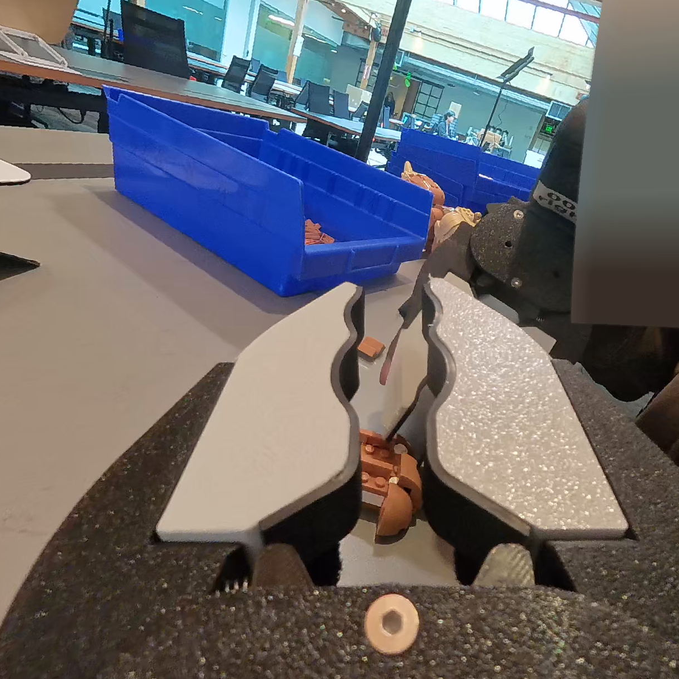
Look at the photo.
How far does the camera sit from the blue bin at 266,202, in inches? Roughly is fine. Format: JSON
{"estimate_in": 14}
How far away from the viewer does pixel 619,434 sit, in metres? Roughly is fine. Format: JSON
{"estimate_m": 0.07}
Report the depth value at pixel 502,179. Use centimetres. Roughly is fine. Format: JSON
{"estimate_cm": 99}
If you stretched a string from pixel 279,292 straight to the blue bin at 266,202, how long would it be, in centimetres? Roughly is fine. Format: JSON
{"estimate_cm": 8}
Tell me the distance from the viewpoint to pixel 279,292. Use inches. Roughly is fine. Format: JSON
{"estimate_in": 16}
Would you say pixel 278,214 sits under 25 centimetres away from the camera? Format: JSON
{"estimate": false}
